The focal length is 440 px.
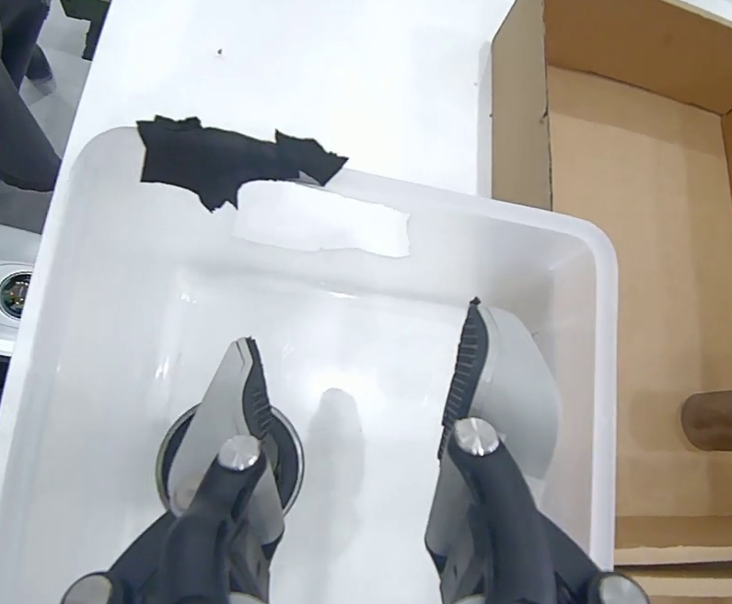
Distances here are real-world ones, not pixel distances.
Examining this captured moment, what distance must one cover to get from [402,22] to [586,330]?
25.0cm

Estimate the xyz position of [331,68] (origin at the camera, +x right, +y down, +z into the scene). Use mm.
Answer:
(-23, -147, 288)

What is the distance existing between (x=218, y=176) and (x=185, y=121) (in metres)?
0.021

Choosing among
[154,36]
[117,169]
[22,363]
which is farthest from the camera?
[154,36]

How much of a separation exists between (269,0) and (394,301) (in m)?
0.211

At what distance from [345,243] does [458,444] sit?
0.437ft

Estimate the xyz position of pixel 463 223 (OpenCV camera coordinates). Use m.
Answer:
(0.037, -0.031, 0.175)

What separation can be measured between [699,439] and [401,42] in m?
0.323

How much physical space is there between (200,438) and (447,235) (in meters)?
0.129

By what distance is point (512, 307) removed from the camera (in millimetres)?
230

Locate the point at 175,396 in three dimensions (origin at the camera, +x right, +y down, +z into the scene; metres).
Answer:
(-0.098, 0.048, 0.220)

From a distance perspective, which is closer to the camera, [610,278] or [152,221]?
[610,278]

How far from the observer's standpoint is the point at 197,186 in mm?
167

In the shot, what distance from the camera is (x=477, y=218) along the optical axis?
0.171m

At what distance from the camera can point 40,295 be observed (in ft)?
0.428

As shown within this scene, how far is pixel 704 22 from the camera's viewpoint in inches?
10.77

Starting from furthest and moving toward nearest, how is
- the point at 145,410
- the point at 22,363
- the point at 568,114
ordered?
the point at 568,114 > the point at 145,410 > the point at 22,363

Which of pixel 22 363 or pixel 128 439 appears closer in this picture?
pixel 22 363

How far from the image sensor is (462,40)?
1.029 feet

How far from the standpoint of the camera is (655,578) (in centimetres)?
17.1

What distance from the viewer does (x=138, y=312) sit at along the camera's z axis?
0.729ft

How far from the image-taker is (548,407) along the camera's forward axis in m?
0.095

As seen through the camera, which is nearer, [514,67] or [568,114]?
[514,67]
